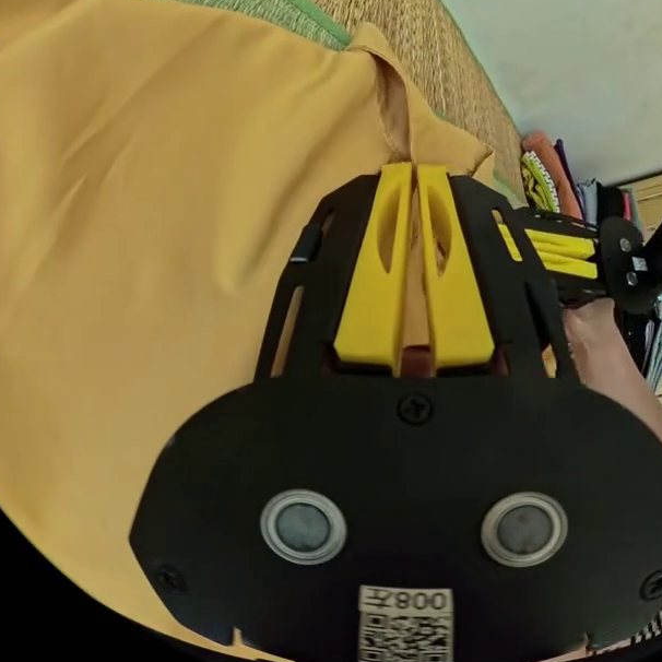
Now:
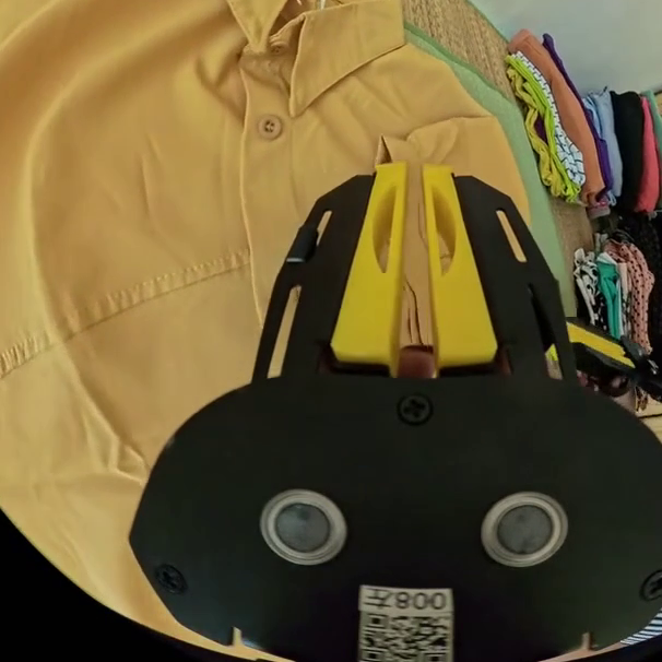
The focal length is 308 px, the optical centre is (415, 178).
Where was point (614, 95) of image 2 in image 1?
[599, 187]
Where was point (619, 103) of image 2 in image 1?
[603, 194]
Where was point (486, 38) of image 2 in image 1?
[509, 139]
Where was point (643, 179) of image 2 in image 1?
hidden
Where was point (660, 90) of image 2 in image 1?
[635, 178]
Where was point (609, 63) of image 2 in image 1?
[598, 156]
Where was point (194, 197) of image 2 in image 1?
hidden
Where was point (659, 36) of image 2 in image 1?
[648, 138]
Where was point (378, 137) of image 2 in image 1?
hidden
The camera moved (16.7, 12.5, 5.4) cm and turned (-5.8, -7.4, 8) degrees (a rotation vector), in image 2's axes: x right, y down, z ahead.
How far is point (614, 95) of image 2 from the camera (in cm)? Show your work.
Same point in image 1: (599, 187)
Lens distortion: too large to triangulate
Estimated depth ~ 104.9 cm
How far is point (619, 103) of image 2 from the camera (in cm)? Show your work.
Same point in image 1: (603, 194)
Lens distortion: too large to triangulate
Estimated depth ~ 101.9 cm
